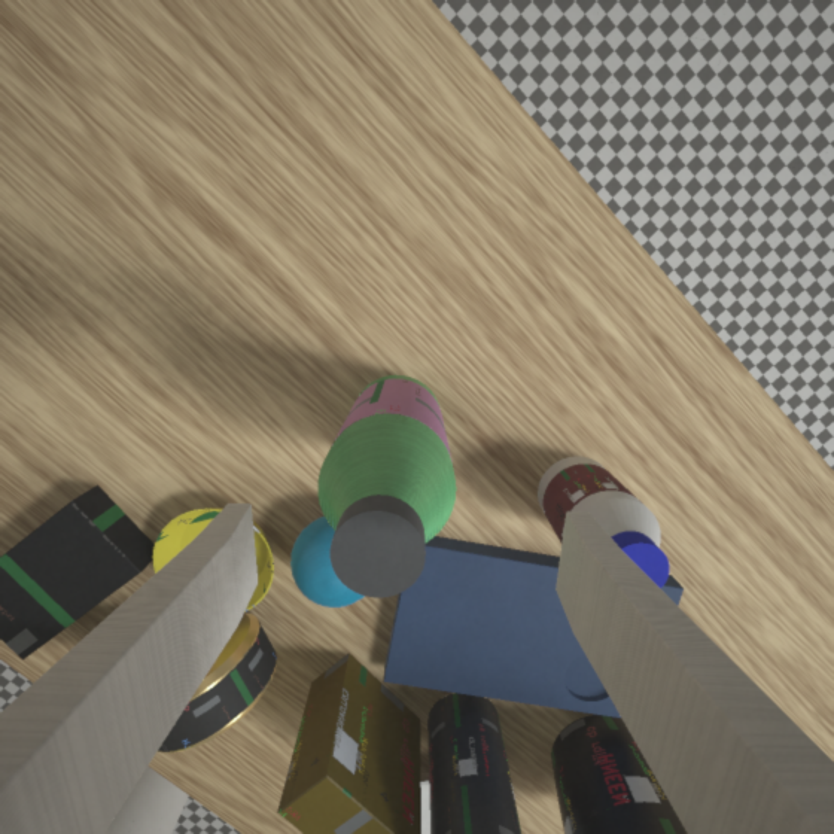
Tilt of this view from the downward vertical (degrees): 14
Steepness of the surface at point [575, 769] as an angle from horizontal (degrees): 85
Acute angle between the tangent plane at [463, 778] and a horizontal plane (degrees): 90
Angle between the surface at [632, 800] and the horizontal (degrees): 88
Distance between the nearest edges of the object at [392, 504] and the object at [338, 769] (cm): 14.9
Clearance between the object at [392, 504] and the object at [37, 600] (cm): 15.9
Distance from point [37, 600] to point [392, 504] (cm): 30.3
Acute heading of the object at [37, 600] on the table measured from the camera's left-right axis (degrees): 37
